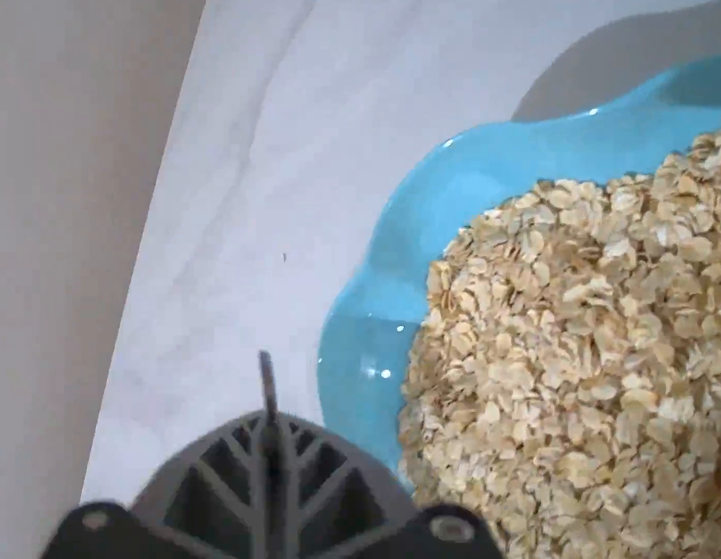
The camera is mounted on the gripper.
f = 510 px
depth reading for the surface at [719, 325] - 14.3 cm.
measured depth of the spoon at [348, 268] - Can't see any spoon.
